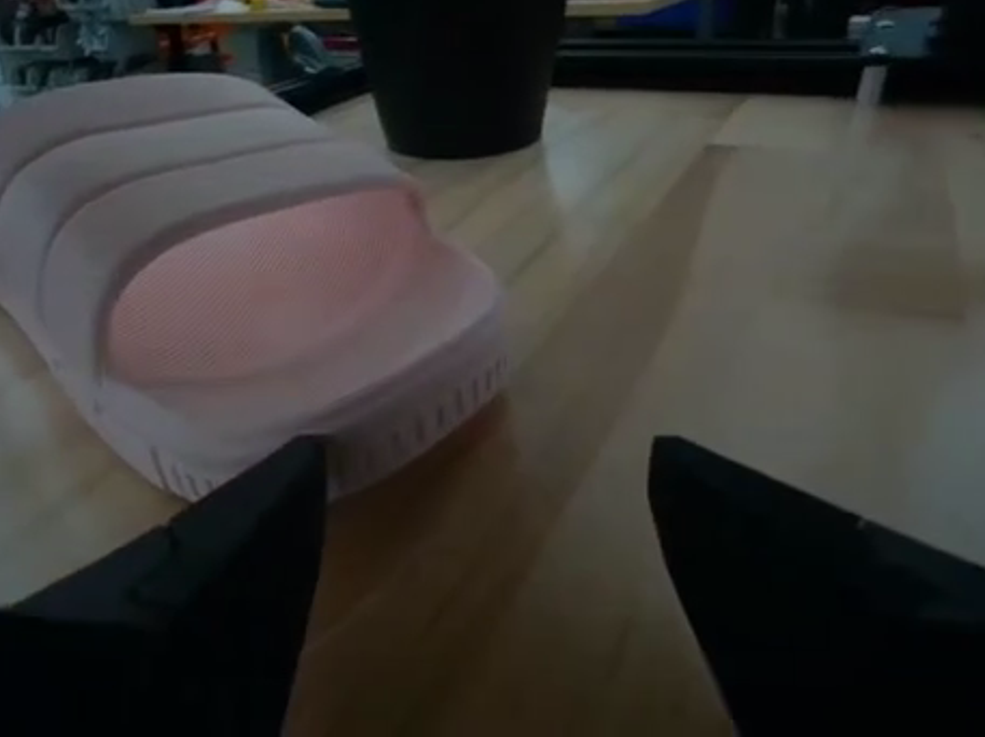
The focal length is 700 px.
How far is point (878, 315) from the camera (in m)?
0.196
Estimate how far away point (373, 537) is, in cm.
13.9
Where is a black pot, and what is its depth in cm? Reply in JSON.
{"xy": [458, 18], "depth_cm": 32.0}
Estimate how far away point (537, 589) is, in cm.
12.4
